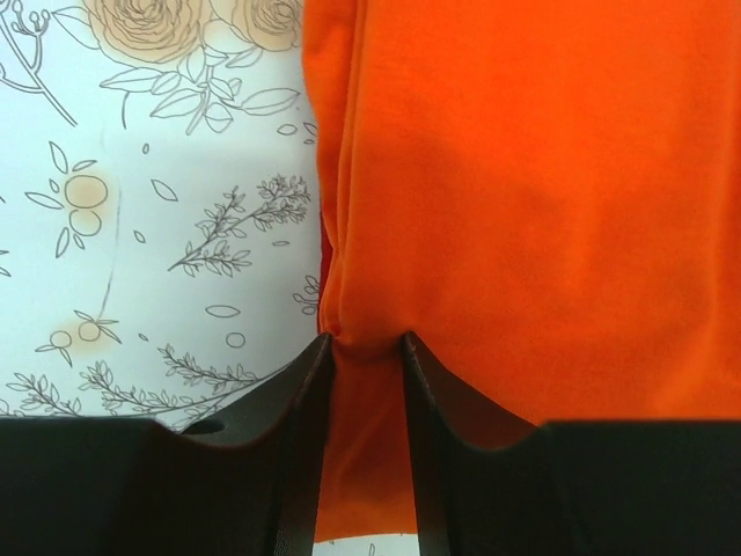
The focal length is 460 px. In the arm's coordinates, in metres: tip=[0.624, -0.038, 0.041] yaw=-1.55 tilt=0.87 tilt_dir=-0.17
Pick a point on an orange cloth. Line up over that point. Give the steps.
Orange cloth: pixel (368, 341)
Where the gripper would land: (366, 341)
Offset right in the image ≈ -0.002 m
Offset up in the image ≈ 0.003 m
Image right, in the arm's axes = (cos(yaw), sin(yaw)) = (cos(-1.55), sin(-1.55)) = (0.021, -1.000)
Image up, in the arm's axes = (-sin(yaw), cos(yaw)) = (1.000, 0.021)
Move = offset right × image right + offset up × image up = -0.002 × (0.021, -1.000) + 0.003 × (1.000, 0.021) = (0.003, 0.002) m
Goal = tip + move = (0.624, -0.038) + (0.003, 0.002) = (0.627, -0.036) m
Distance to move = √(0.003² + 0.002²) = 0.004 m
Lined up to begin with (within 0.02 m)? 0.004 < 0.02, so yes
